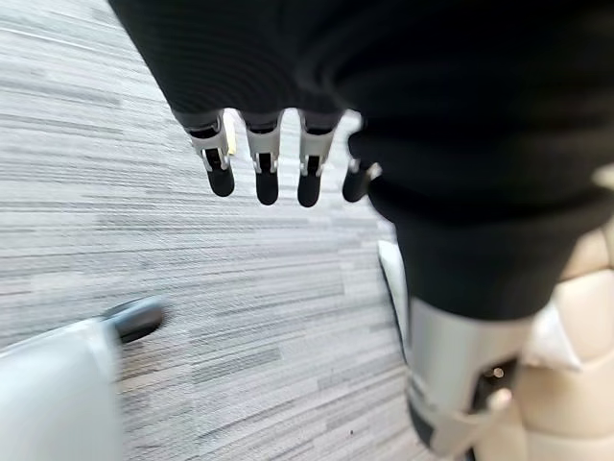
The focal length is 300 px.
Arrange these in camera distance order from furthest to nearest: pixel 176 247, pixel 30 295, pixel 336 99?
pixel 176 247 > pixel 30 295 > pixel 336 99

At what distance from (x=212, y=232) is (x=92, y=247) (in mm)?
202

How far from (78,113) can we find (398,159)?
0.684 m

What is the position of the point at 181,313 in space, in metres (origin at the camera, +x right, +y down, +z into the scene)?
(-0.249, 0.125, 0.570)

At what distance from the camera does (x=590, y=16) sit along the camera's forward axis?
3.6 cm

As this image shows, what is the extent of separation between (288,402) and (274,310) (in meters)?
0.200

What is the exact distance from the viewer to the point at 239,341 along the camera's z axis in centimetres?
62.0

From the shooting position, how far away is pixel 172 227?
0.584 m

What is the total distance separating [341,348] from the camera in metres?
0.759

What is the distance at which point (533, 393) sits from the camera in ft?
2.785

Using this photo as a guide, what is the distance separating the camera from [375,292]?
0.859 m

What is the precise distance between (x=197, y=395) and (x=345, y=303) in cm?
39.9

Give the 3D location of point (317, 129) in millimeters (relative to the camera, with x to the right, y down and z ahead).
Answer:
(1, -49, 125)

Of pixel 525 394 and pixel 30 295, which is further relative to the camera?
pixel 525 394

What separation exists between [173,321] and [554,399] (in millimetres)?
976

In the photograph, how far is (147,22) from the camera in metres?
0.060

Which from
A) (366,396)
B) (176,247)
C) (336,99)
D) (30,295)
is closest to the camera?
(336,99)

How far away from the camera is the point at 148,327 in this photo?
0.529 metres

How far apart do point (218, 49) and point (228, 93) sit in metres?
0.017

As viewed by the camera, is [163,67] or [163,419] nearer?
[163,67]

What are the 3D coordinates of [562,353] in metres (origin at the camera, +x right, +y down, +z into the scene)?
(0.591, 0.252, 0.714)

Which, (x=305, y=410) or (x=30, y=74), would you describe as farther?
(x=305, y=410)

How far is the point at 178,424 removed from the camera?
54.0 centimetres
